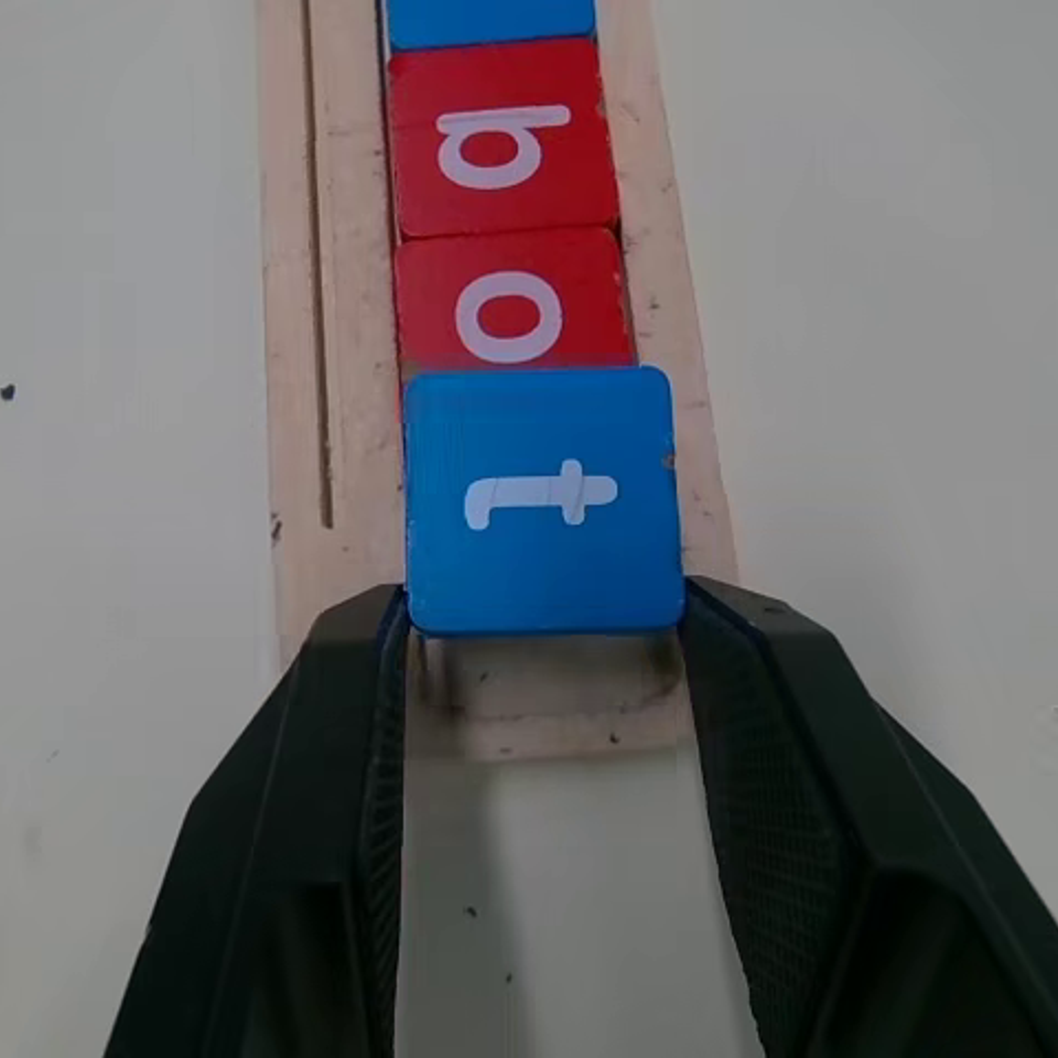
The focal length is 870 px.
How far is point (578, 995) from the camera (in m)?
0.110
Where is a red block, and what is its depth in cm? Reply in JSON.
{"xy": [501, 148], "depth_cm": 12.5}
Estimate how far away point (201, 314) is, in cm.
13.1
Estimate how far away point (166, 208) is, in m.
0.135
